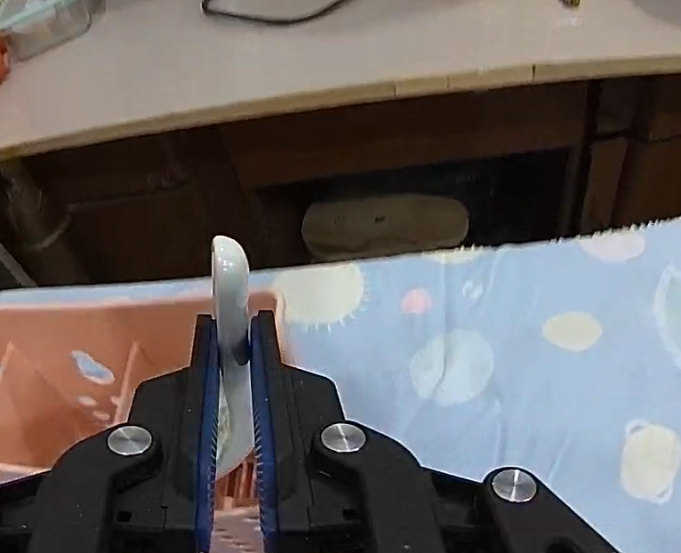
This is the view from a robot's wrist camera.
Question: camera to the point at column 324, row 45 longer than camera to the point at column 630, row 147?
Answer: nope

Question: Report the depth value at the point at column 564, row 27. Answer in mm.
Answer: 422

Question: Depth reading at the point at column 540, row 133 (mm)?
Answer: 594

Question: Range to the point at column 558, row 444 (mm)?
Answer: 246

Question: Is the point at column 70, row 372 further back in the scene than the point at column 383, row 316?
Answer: nope

